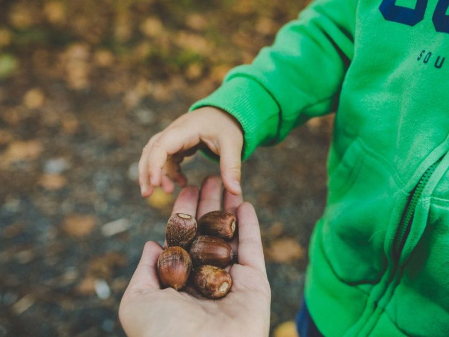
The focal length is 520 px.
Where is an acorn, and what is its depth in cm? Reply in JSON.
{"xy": [211, 251], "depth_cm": 32.9}
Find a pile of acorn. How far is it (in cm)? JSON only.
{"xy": [200, 252], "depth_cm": 33.4}
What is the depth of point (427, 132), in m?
0.273
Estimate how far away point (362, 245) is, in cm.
32.2
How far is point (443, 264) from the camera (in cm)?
28.0
